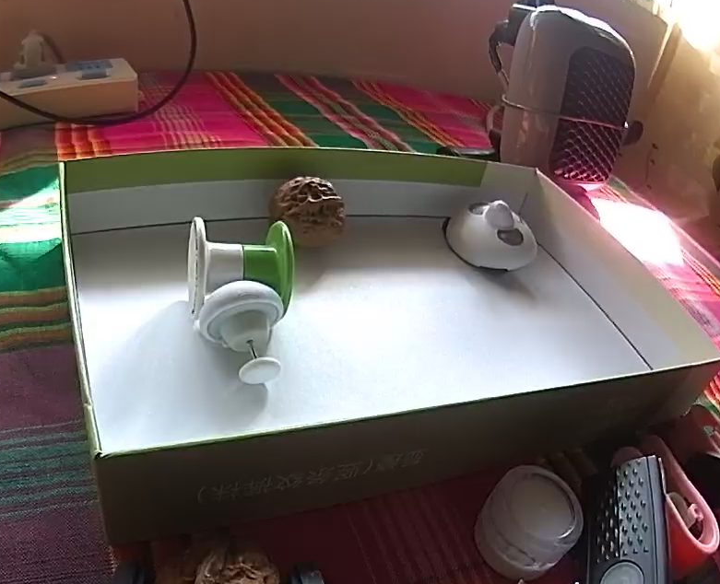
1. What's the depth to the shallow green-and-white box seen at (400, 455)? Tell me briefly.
Its depth is about 0.135m.
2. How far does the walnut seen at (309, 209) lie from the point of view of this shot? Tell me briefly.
Close to 0.222m.
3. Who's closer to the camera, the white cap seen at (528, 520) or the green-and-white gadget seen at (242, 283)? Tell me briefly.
The white cap sits closer.
